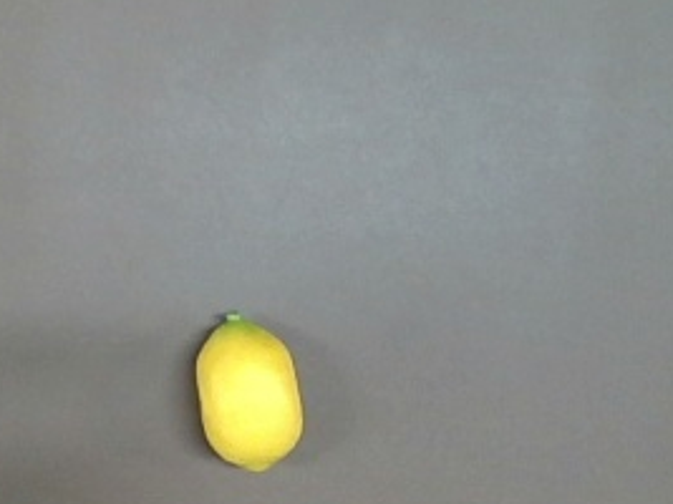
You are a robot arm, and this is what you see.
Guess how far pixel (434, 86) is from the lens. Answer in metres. 0.613 metres.
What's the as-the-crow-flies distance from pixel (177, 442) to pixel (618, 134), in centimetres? 32.6 centimetres.
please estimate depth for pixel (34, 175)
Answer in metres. 0.576 metres.
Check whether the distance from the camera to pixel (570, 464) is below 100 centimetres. Yes.
